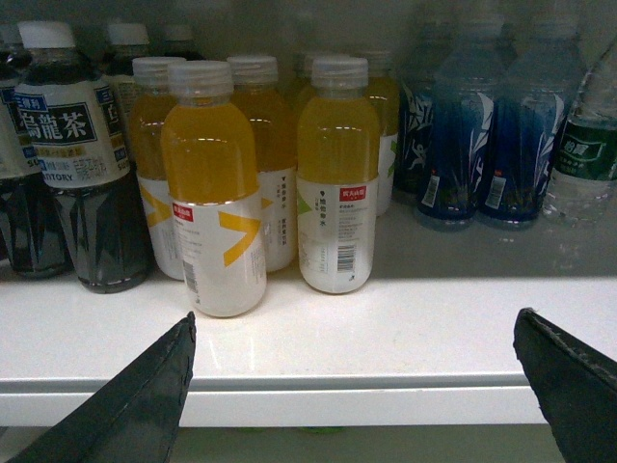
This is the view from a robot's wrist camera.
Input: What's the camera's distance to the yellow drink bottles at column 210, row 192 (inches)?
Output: 10.1 inches.
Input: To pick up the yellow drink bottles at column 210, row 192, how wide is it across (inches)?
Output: 2.4 inches.
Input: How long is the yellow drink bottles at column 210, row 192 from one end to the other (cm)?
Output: 18.5 centimeters.
